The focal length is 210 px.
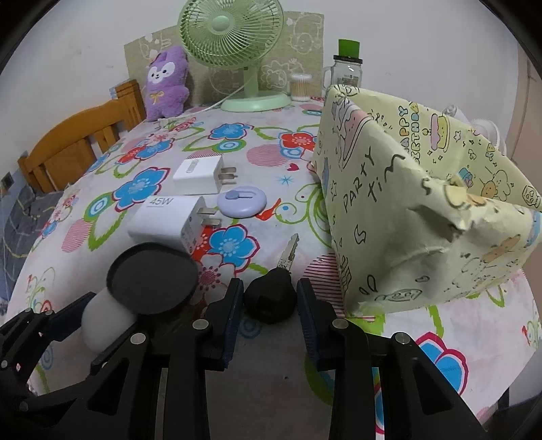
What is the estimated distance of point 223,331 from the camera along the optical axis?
0.075m

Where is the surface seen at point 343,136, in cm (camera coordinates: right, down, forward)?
(4.2, -5.4, 10.5)

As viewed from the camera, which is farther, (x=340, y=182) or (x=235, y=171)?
(x=235, y=171)

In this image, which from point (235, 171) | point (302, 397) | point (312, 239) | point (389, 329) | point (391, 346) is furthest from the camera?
point (235, 171)

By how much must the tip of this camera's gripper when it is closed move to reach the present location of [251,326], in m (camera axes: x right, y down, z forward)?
(-0.012, 0.020, -0.013)

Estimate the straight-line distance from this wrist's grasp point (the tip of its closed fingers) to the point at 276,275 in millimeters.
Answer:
10

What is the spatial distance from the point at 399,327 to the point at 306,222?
0.110 m

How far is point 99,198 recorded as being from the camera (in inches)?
8.66

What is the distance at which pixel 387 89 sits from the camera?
473 mm

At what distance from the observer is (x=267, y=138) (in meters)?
0.289

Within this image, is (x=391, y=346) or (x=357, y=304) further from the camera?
(x=357, y=304)

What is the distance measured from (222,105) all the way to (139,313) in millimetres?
497

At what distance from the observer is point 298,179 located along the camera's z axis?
0.702ft

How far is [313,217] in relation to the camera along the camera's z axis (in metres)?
0.176

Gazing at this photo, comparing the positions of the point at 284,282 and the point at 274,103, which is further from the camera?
the point at 274,103

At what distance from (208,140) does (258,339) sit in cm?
29.6

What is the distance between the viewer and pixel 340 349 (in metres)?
0.066

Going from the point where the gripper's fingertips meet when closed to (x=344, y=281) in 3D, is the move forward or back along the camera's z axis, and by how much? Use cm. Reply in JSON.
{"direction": "back", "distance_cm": 2.3}

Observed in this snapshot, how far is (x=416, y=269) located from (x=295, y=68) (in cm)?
62.2

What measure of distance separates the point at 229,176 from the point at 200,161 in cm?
3.6

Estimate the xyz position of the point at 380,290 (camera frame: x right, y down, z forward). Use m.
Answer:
(0.048, 0.026, 0.079)

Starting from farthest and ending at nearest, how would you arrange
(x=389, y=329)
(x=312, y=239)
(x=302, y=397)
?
(x=312, y=239)
(x=389, y=329)
(x=302, y=397)

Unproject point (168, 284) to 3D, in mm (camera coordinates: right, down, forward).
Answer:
(-61, 32, 113)

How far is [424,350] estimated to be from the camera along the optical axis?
91mm

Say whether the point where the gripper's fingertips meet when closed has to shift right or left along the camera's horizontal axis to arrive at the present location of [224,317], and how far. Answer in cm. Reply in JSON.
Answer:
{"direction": "left", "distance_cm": 2.0}

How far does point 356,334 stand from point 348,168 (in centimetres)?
7.9

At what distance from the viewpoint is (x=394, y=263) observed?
0.063 meters
